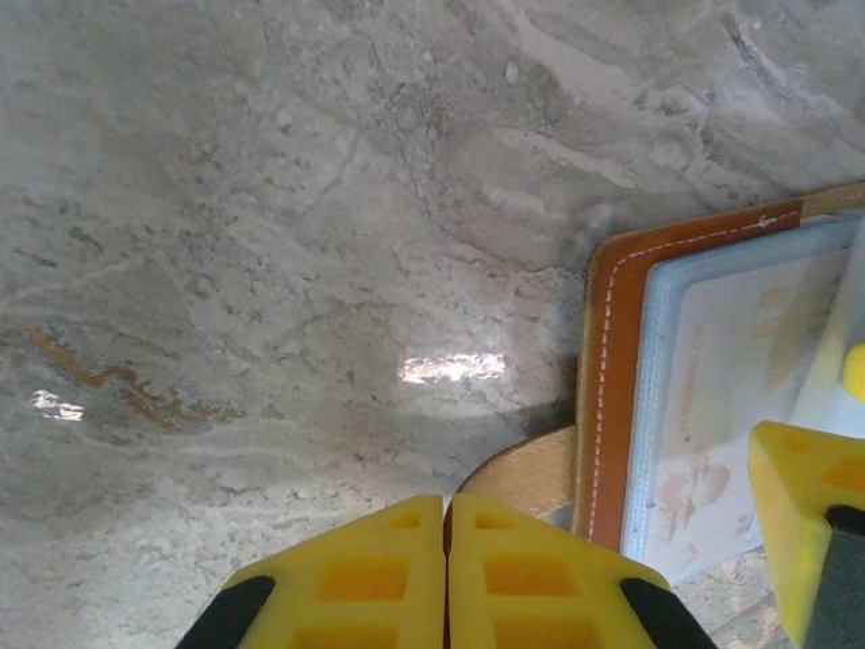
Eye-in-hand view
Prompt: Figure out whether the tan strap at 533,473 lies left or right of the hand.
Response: right

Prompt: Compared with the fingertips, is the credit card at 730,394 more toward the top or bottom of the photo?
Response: top

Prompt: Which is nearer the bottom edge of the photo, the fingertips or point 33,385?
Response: the fingertips

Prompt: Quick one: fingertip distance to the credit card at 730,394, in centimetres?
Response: 7.5

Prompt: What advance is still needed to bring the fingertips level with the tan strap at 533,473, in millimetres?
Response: 23

